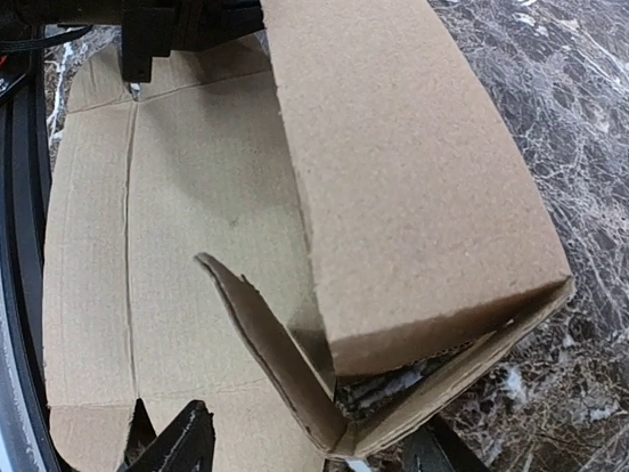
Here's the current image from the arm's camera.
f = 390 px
Question: Taking depth into account, what's the distance between the flat sheet @ x=160, y=279 and the point at x=198, y=328? No need to be exact.
Answer: The distance is about 0.03 meters.

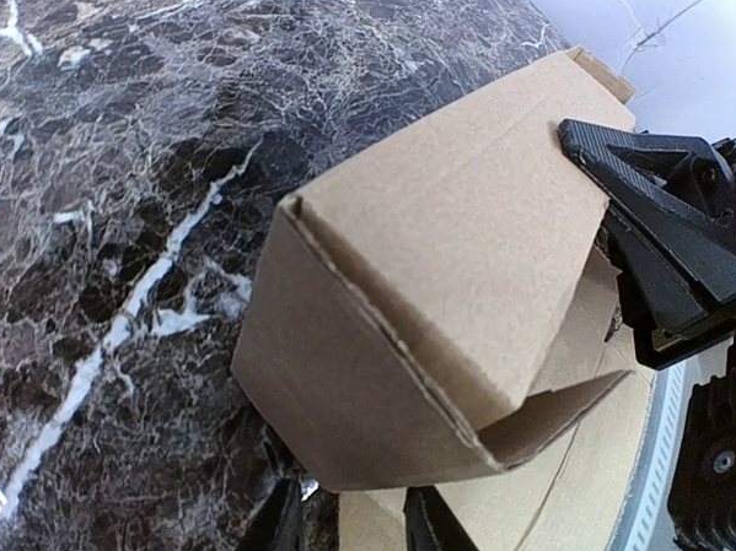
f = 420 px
Question: Taking depth into account, what's the distance between the point at x=429, y=161 and the point at x=293, y=26? No need to be exact.
Answer: The distance is about 0.19 meters.

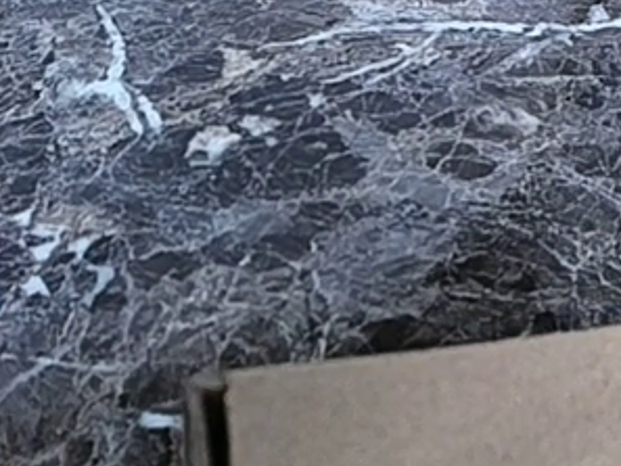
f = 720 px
Question: Taking depth into account, what's the distance between the point at x=325, y=67 and the point at x=559, y=72? No need to be exact.
Answer: The distance is about 0.08 meters.

